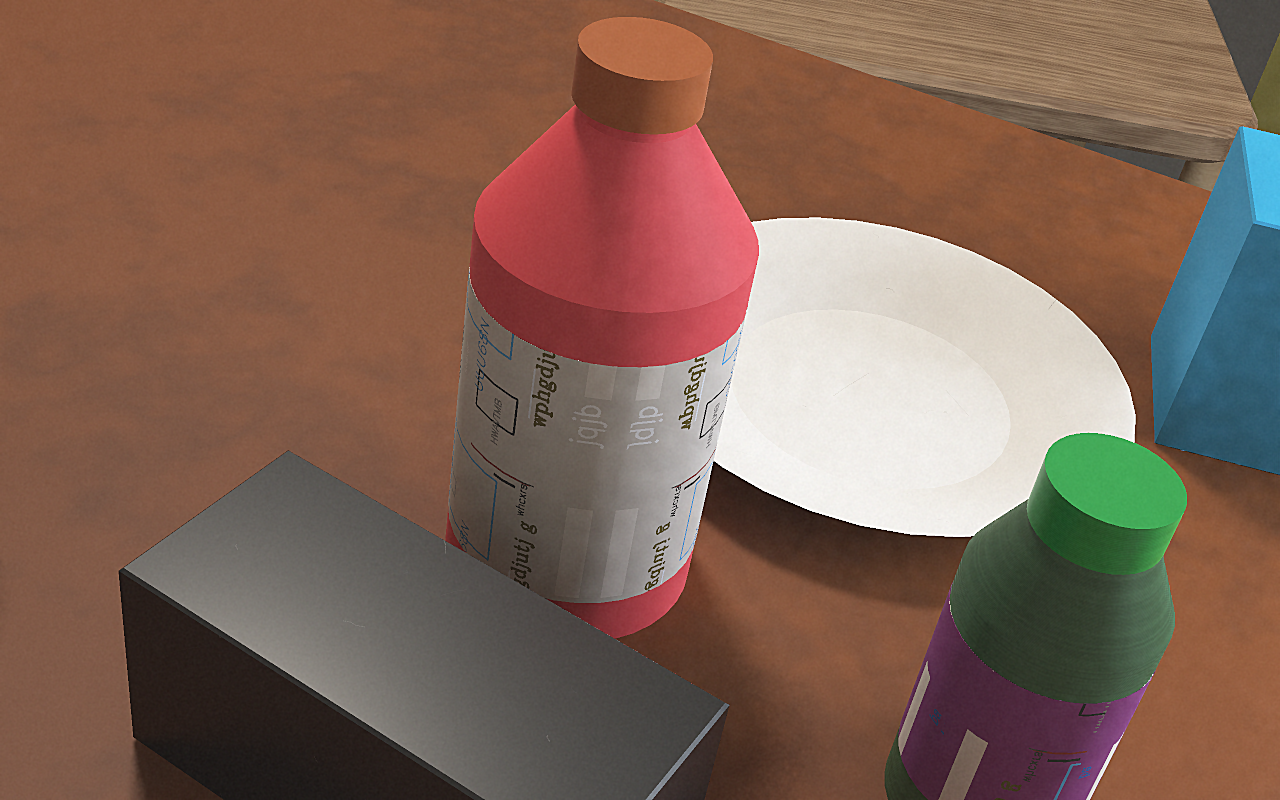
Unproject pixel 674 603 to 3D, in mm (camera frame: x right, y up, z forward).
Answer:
(9, -56, 434)

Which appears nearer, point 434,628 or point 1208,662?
point 434,628

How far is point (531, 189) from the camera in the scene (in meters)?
0.359

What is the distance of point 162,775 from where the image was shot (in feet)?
1.209

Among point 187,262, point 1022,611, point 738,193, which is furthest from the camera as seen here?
point 738,193

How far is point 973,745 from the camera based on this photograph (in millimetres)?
357

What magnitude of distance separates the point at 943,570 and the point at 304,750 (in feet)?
0.669

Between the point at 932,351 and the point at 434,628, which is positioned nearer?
the point at 434,628

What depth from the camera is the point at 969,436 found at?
0.505m

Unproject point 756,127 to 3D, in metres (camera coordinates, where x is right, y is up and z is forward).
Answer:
(0.048, 0.112, 0.654)

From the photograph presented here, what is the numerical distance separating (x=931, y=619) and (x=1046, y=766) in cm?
9.4

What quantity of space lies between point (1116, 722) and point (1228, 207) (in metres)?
0.219

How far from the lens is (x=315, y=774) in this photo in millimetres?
336

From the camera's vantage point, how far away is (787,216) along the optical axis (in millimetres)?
602

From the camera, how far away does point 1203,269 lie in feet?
1.694

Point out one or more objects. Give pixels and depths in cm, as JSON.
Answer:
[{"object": "bottle", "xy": [602, 336], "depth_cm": 35.6}]

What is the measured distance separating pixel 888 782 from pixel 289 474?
0.164m

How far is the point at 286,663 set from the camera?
0.326m
